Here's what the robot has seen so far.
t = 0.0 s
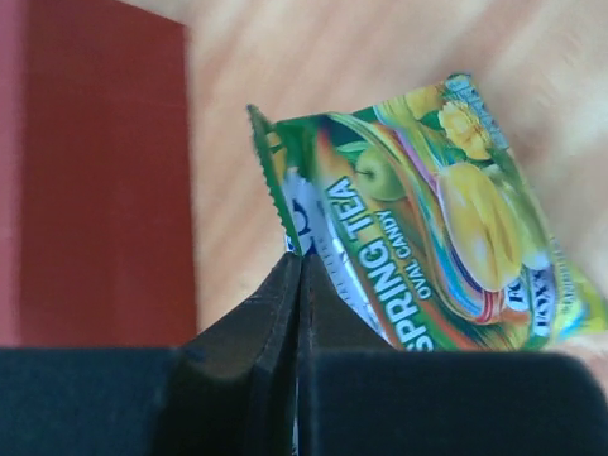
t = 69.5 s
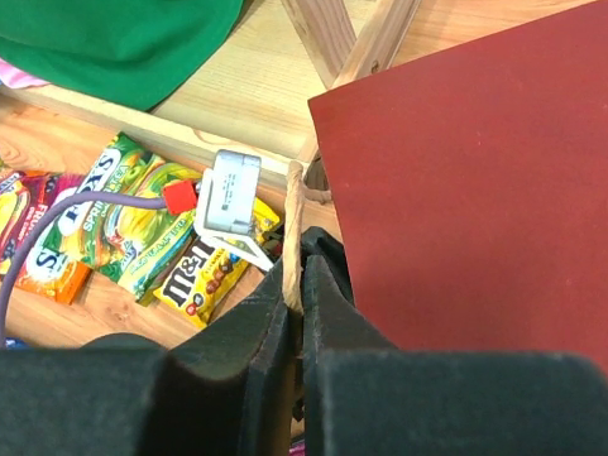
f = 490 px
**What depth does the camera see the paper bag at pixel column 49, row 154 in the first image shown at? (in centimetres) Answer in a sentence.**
The paper bag at pixel column 49, row 154 in the first image shown sits about 25.6 centimeters away.

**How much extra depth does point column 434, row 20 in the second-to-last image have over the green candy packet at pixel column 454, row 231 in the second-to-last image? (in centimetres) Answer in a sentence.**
Point column 434, row 20 in the second-to-last image is 7.6 centimeters farther back.

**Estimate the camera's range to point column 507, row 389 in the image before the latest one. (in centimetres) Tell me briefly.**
About 3.2 centimeters.

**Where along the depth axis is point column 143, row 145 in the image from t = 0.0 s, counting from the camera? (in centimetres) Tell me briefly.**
Estimated at 30.2 centimeters.

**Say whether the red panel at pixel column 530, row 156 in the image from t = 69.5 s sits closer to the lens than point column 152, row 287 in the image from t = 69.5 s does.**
yep

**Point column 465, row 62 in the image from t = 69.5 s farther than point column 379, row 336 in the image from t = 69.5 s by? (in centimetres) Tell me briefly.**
Something like 16.1 centimeters.

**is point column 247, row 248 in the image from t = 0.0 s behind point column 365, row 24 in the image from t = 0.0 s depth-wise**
yep

